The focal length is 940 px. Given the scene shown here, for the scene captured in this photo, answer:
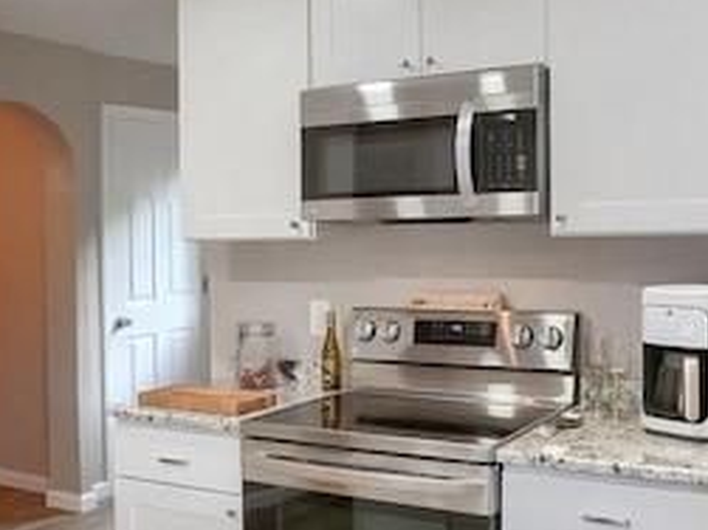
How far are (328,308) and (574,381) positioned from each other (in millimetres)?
908

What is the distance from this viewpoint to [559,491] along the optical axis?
7.26ft

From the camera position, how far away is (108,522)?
4.82m

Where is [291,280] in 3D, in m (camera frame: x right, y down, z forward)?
(-0.22, 0.05, 3.37)

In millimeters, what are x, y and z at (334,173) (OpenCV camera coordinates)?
(-58, -279, 2838)

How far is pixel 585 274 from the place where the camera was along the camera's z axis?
2.80 m

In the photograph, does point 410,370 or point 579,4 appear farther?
point 410,370

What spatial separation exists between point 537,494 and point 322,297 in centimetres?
127

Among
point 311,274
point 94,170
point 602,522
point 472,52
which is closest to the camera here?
point 602,522

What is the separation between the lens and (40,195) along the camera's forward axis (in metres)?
5.05

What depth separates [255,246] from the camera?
3.46 metres

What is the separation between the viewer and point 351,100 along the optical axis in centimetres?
279

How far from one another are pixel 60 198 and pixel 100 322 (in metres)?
0.68

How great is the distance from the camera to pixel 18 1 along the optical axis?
3792 mm

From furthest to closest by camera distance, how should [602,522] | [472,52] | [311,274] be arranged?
[311,274] > [472,52] > [602,522]

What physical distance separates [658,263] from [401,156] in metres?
0.80

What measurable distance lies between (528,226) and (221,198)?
1014 mm

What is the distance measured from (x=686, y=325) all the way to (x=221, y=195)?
5.15 ft

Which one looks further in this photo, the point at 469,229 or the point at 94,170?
the point at 94,170

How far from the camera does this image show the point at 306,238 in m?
3.01

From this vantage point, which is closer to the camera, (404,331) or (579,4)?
(579,4)

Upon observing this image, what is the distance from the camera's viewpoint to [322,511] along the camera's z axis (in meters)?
2.56

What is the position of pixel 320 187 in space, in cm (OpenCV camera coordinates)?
(-10, -24, 286)
